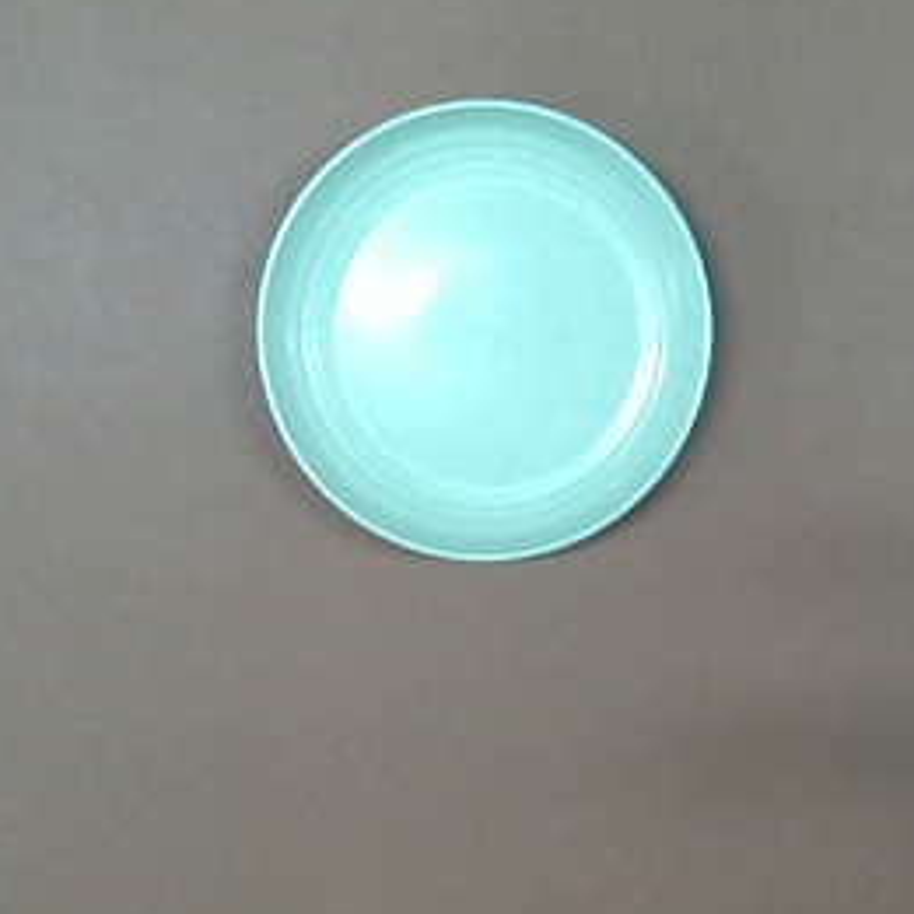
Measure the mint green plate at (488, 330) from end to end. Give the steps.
True size ≈ 19.9 cm
Endpoints: (486, 103), (486, 558)
Size in the image = 558 - 103 = 455 px
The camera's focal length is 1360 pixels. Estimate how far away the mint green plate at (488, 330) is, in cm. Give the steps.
Distance = focal length * true size / size in the image = 1360 * 19.9 / 455 = 59.5 cm
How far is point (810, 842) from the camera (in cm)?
65.7
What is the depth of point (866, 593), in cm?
63.8
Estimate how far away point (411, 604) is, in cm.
64.0
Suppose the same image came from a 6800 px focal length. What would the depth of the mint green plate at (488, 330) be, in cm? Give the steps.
Distance = focal length * true size / size in the image = 6800 * 19.9 / 455 = 297.4 cm
